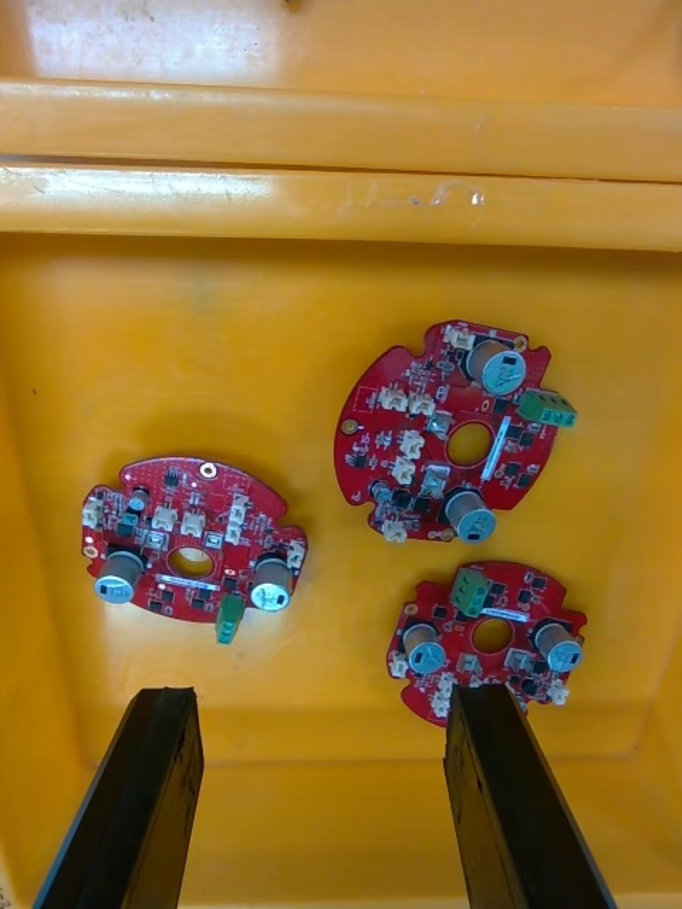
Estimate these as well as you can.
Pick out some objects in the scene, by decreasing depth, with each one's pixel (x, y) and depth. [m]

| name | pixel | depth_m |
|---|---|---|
| red circuit board | [515, 585] | 0.254 |
| red circuit board | [220, 510] | 0.226 |
| red circuit board | [368, 436] | 0.210 |
| yellow plastic bin | [215, 218] | 0.132 |

